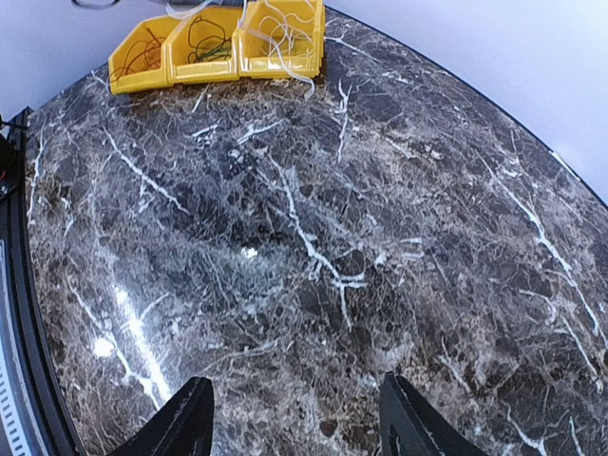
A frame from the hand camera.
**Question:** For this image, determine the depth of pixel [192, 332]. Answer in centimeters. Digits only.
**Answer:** 29.9

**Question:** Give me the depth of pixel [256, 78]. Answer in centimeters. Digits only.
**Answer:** 48.0

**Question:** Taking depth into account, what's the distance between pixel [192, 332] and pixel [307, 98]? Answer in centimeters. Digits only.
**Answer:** 34.7

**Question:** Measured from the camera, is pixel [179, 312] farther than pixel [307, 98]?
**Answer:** no

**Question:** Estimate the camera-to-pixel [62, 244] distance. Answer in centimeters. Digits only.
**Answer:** 36.4

